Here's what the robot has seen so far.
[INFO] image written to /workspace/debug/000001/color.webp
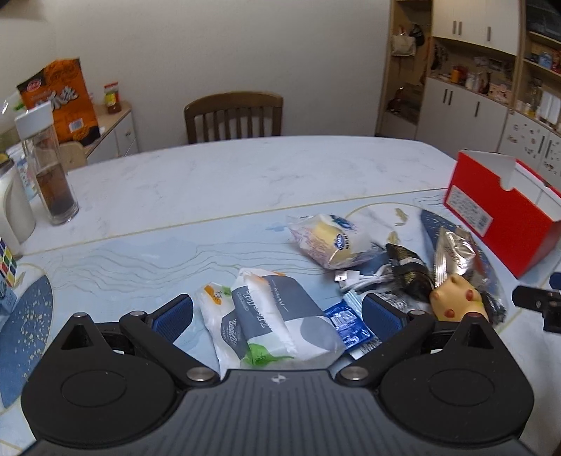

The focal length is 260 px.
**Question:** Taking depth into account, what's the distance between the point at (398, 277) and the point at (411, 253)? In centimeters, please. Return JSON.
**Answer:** {"answer_cm": 3.2}

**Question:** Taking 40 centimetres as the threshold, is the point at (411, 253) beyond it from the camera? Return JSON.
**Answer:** {"answer": false}

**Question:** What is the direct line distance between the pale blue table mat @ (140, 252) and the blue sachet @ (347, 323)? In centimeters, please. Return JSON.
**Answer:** {"answer_cm": 25.4}

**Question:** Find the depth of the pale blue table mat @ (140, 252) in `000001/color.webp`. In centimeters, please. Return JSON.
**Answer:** {"answer_cm": 29.8}

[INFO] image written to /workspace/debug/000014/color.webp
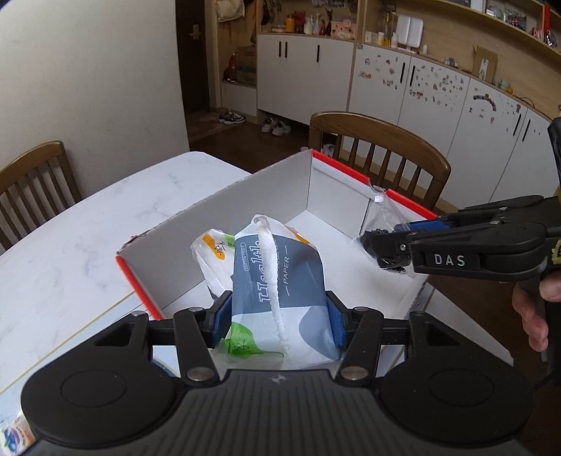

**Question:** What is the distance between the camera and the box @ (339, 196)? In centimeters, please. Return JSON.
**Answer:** {"answer_cm": 35.5}

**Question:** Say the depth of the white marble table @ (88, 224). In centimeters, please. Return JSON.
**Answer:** {"answer_cm": 38.8}

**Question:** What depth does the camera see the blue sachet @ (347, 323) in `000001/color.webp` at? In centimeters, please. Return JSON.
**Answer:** {"answer_cm": 20.7}

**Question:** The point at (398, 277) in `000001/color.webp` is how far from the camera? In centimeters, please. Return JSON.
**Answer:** {"answer_cm": 23.5}

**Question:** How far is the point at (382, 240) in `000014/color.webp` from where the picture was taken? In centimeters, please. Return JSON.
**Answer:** {"answer_cm": 18.8}

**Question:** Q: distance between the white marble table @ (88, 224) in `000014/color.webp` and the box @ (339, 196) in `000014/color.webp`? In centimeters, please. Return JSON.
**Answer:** {"answer_cm": 43.5}

